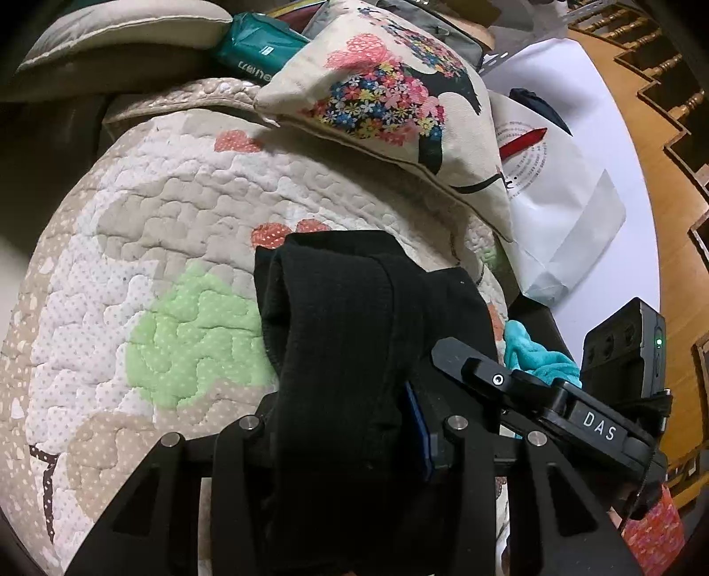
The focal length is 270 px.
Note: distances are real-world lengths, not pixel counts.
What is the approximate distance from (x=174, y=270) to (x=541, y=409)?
0.692 ft

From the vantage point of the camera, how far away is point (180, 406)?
0.112m

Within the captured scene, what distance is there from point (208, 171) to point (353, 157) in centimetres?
17.1

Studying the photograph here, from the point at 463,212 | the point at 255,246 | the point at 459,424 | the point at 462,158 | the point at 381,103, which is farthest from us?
the point at 463,212

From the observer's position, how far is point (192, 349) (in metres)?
0.130

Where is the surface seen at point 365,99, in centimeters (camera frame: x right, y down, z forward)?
(1.1, -18.7, 20.7)

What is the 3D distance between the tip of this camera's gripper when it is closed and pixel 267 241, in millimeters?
122

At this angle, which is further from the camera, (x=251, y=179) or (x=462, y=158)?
(x=462, y=158)

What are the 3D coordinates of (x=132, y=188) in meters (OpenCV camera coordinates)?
(-0.161, -0.080, 0.138)

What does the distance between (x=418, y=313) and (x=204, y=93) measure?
30.9 cm

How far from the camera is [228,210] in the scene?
18.4cm

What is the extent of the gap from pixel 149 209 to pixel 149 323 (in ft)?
0.272

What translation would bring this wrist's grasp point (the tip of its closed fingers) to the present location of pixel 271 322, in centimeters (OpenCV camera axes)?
(-4.4, -2.1, 1.1)

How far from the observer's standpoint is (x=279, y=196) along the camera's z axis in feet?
0.729

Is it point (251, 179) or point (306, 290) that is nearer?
point (306, 290)

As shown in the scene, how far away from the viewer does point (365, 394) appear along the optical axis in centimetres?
8.9

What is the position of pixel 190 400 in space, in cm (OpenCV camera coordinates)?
(-8.5, 5.4, 11.7)

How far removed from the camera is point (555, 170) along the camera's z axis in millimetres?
374

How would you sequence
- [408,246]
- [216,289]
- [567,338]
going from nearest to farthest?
[216,289] → [408,246] → [567,338]

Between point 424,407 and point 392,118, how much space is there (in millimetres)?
254

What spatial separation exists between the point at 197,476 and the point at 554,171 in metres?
0.614

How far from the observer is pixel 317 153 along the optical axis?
0.255 meters

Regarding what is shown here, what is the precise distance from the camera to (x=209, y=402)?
0.406ft

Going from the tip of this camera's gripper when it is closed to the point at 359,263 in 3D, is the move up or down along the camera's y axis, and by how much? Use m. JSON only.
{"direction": "up", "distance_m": 0.049}

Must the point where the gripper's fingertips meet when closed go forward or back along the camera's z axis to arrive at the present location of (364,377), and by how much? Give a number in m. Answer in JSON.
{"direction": "back", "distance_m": 0.040}

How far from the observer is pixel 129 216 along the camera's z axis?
131 millimetres

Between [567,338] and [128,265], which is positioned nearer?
[128,265]
